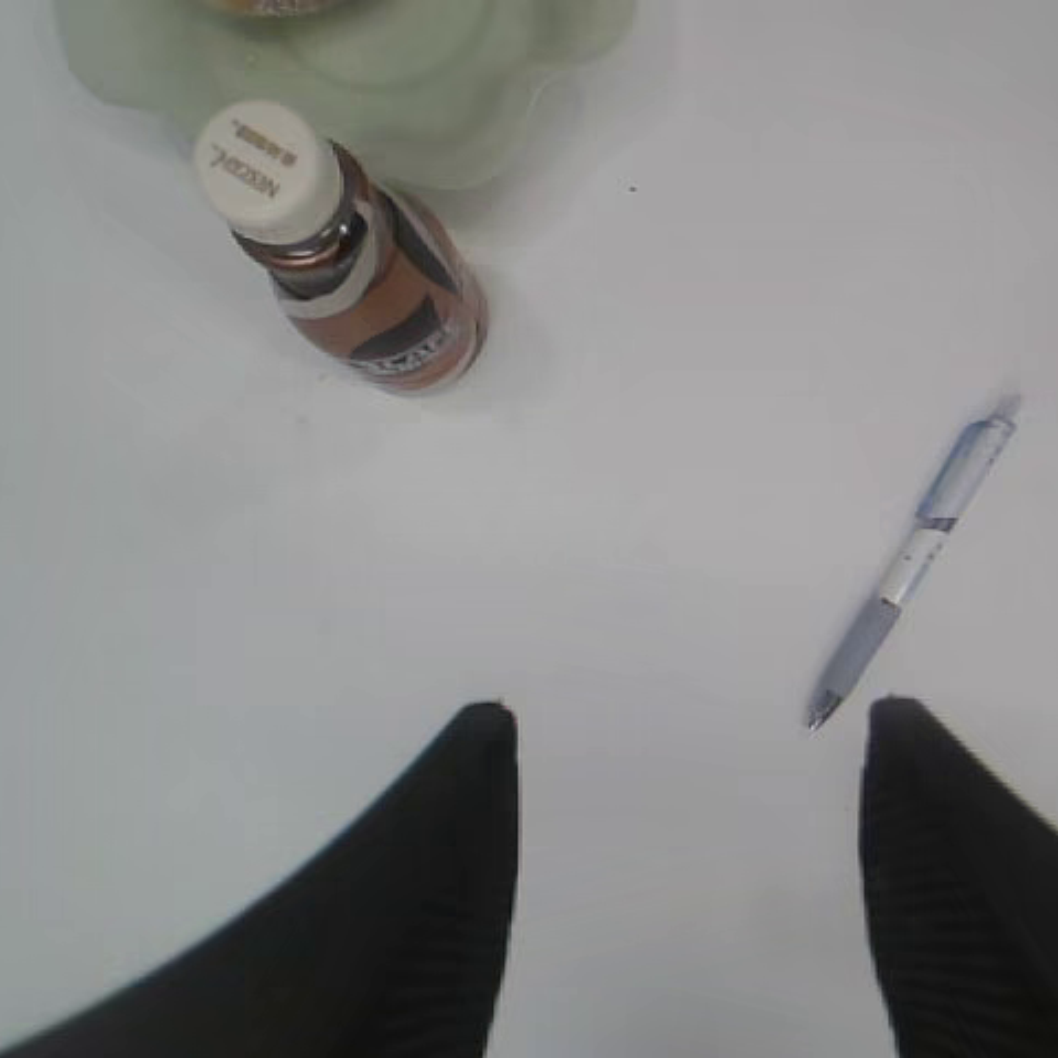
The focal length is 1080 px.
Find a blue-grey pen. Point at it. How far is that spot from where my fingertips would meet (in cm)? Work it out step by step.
Where the fingertips would meet: pixel (690, 779), depth ≈ 12.0 cm
Blue-grey pen: pixel (984, 439), depth ≈ 41.2 cm
Ahead = object depth - fingertip depth = 41.2 - 12.0 = 29.2 cm
Right of the fingertips ≈ 11.7 cm
Down from the fingertips ≈ -5.2 cm
Distance = sqrt(ahead^2 + right^2 + down^2) = sqrt(29.2^2 + 11.7^2 + (-5.2)^2) = 31.9 cm
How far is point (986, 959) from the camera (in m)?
0.080
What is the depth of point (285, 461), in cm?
42.1
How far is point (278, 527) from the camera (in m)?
0.419
